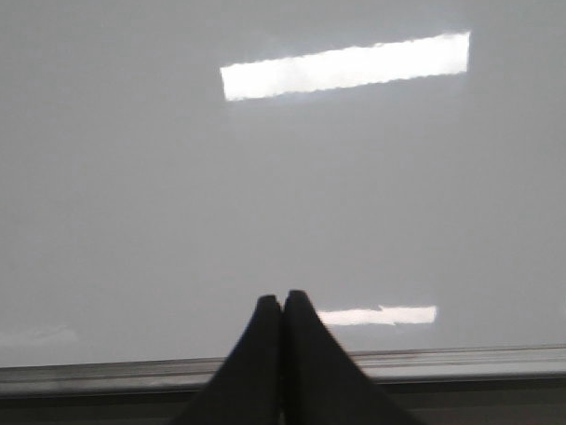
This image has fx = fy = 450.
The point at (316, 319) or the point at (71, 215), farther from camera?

point at (71, 215)

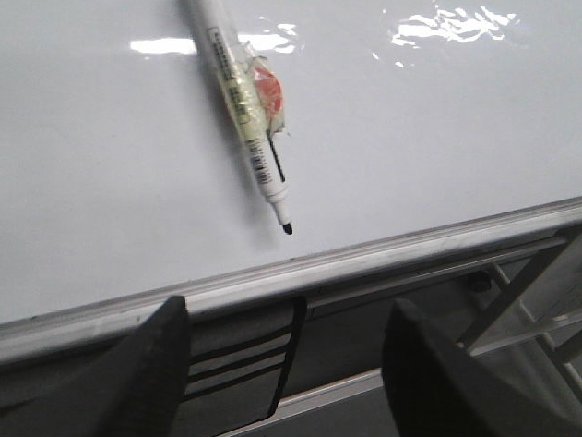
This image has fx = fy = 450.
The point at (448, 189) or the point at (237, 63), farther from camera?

point at (448, 189)

